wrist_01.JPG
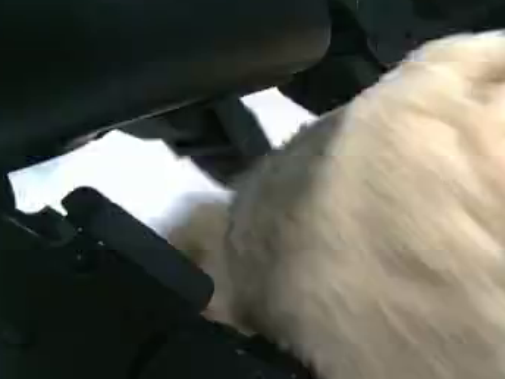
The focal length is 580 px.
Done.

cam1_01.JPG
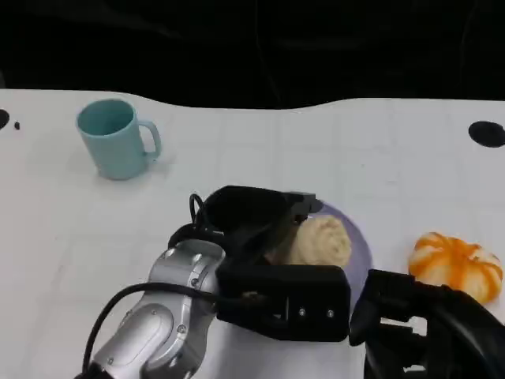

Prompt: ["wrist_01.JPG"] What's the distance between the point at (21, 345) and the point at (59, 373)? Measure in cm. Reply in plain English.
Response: 0.8 centimeters

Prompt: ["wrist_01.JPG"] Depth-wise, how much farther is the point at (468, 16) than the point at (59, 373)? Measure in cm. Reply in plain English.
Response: Around 66.4 centimeters deeper.

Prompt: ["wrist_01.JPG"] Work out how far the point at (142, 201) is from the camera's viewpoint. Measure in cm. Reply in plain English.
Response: I'd estimate 35.1 centimeters.

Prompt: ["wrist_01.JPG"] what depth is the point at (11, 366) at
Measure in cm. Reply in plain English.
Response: Somewhere near 9.2 centimeters.

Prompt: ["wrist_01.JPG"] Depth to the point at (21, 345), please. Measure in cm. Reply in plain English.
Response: Looks like 9.1 centimeters.

